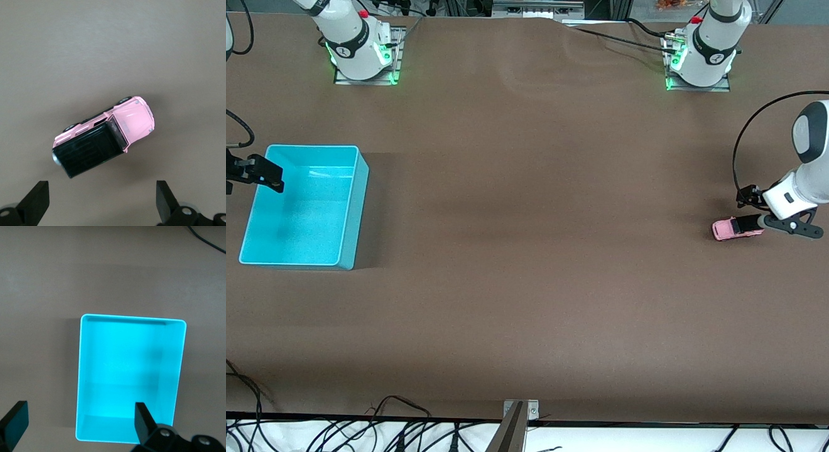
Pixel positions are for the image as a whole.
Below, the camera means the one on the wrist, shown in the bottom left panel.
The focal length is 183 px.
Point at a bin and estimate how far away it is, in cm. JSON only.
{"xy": [129, 377], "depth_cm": 53.3}
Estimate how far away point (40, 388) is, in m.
0.54
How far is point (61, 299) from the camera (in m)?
0.50
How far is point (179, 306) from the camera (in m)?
0.50
